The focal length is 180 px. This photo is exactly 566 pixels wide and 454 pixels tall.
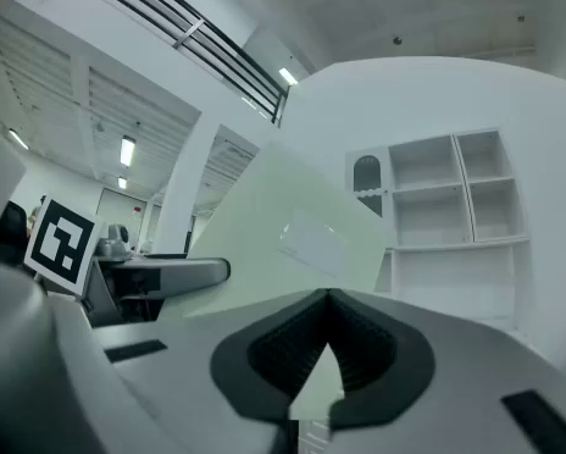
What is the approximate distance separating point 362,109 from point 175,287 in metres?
1.901

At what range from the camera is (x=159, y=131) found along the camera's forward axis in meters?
2.053

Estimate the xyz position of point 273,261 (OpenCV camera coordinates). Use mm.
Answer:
(-10, 38, 206)

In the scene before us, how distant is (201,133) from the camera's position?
1.582 m

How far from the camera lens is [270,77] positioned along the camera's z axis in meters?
2.250

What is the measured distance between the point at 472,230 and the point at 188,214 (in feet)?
6.544

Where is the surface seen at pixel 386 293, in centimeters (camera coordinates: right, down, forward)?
(53.2, 37.9, 88.3)

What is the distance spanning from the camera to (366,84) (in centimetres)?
143.3

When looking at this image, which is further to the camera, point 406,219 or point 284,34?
point 284,34

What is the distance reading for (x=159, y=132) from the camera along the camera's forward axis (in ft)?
6.817

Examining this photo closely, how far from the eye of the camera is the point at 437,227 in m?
0.873

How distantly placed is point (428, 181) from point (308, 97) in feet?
6.289

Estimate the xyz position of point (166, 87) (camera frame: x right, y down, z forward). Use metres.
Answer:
(-1.106, -1.150, 1.276)

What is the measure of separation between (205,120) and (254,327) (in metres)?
1.972

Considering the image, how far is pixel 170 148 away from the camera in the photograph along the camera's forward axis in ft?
8.042

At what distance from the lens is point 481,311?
0.636 meters

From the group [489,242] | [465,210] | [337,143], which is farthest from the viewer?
[337,143]

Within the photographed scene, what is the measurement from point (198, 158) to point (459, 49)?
5.652 metres

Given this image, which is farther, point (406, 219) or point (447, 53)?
point (447, 53)

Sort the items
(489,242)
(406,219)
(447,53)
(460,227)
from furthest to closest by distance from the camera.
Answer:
(447,53) > (406,219) > (460,227) > (489,242)

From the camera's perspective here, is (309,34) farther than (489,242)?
Yes

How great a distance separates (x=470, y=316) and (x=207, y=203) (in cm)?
603.0

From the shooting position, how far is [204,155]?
1.637 metres
